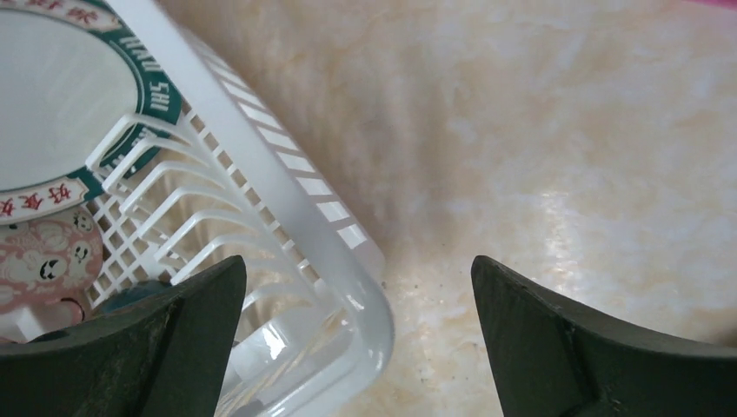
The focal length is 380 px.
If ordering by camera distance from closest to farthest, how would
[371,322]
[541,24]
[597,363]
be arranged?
[597,363] → [371,322] → [541,24]

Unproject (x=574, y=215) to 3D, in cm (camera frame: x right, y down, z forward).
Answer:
(14.5, 0.3, 26.4)

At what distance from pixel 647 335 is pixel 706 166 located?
0.786 ft

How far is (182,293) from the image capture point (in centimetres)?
10.0

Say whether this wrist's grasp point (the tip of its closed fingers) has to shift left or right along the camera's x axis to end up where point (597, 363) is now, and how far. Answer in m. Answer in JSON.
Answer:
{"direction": "right", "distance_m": 0.047}

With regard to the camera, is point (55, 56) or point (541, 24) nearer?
point (55, 56)

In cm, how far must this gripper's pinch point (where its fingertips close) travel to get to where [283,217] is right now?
3.7

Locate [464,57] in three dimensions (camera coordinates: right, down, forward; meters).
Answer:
(0.069, -0.111, 0.272)

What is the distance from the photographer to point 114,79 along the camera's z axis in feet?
0.86

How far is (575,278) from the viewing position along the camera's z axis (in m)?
0.27

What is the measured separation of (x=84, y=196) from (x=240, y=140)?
0.800 ft

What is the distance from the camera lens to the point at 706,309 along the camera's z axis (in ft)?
0.82

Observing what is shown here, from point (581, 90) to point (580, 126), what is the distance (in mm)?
24

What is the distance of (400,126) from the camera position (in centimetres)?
28.8

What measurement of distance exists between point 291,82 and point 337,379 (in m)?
0.23

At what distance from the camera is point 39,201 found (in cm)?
29.2

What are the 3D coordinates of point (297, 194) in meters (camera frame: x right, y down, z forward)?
(-0.029, -0.007, 0.154)

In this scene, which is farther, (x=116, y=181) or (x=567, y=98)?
(x=116, y=181)

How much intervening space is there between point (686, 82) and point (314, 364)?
0.29 meters

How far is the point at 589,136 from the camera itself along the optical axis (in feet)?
0.84

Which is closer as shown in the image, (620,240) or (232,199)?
(620,240)

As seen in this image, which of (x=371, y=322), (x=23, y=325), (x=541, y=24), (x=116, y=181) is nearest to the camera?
(x=371, y=322)

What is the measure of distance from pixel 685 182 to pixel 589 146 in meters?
0.06

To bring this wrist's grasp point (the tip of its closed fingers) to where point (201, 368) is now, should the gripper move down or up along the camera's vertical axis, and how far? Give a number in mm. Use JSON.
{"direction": "down", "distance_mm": 25}

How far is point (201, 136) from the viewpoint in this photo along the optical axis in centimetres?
31.7

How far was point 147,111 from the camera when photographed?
0.29m

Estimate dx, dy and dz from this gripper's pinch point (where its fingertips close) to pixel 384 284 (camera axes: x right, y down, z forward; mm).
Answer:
(17, 39, 153)
